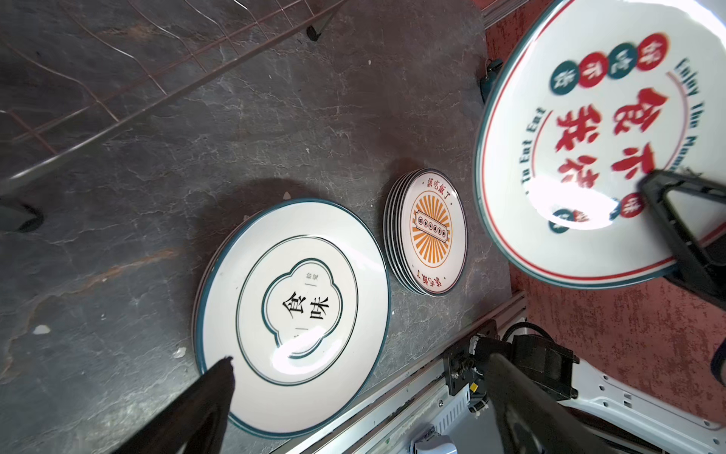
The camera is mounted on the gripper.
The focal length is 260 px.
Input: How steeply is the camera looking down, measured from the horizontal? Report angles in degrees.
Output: 49°
